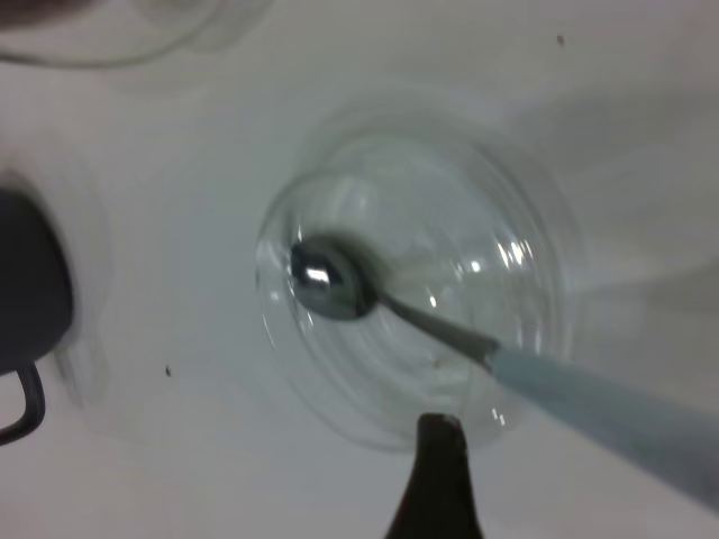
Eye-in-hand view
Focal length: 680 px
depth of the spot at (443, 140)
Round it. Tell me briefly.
Looks like 7 inches.
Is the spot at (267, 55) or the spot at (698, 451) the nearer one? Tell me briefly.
That would be the spot at (698, 451).
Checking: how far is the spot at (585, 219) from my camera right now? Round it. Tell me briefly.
6 inches or so.
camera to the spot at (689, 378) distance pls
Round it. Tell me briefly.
About 6 inches from the camera.
